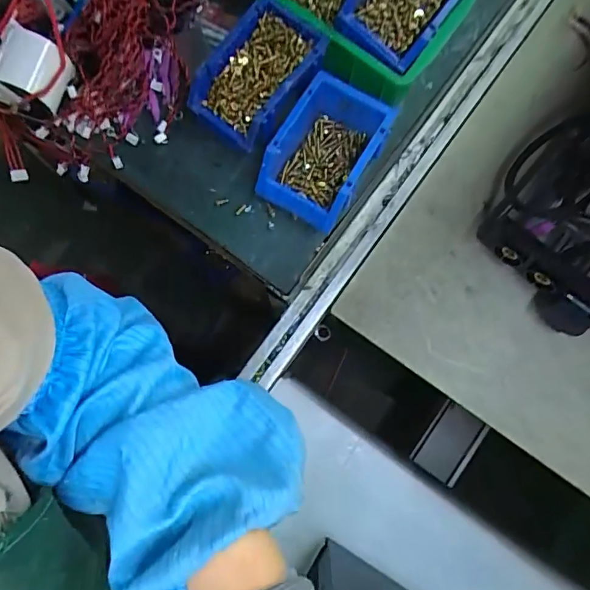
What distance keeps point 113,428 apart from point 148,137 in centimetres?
47.6

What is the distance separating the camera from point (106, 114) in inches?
24.19

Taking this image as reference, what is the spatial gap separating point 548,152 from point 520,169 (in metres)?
0.037

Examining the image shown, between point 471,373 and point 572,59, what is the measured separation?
0.468m

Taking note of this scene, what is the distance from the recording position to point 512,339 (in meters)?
0.588

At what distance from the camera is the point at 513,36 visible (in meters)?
0.686

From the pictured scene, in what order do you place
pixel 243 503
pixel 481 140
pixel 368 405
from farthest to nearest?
pixel 368 405, pixel 481 140, pixel 243 503

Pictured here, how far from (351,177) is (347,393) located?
29.13 inches

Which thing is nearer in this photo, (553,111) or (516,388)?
(516,388)

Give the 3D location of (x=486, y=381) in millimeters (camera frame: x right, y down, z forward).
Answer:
(238, 107, 584)

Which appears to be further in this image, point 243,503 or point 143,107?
point 143,107

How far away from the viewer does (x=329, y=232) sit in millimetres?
589

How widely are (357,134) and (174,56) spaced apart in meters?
0.260

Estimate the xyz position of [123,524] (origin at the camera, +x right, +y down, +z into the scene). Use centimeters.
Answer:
(-7.9, 10.6, 21.7)

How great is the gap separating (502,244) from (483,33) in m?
0.333

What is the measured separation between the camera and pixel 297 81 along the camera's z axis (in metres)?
0.583

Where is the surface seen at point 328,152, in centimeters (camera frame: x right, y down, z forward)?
(4.4, -18.7, 61.6)

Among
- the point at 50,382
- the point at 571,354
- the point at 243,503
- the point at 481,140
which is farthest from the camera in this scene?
the point at 481,140

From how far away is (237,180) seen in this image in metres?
0.601

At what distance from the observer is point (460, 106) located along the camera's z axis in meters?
0.669

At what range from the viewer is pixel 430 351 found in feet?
1.929

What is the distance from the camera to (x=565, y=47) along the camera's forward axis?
0.673 meters

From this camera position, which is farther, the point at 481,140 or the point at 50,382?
the point at 481,140
